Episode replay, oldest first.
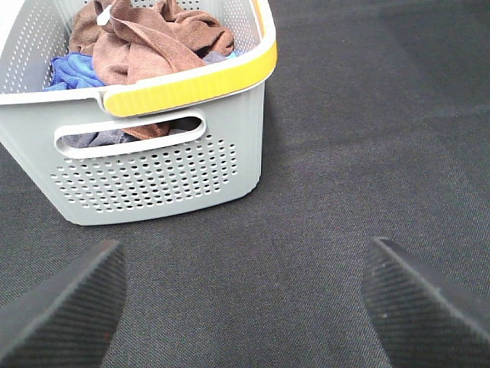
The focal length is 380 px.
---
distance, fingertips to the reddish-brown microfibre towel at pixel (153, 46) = 349mm
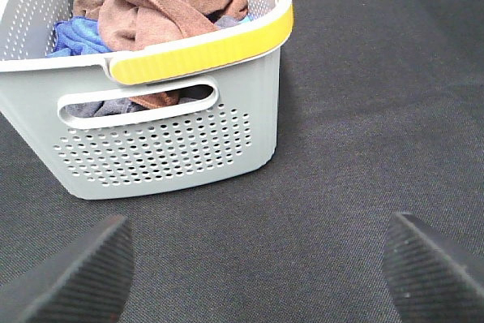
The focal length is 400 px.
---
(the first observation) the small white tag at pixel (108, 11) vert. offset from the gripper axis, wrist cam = 83mm up
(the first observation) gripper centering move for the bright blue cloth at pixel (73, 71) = 206mm left / 15mm up
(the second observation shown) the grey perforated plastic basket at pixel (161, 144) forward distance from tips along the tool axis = 221mm
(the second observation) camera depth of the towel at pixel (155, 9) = 418mm
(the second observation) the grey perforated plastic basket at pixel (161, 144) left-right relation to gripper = left
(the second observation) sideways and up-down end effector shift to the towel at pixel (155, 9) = 102mm left / 49mm up
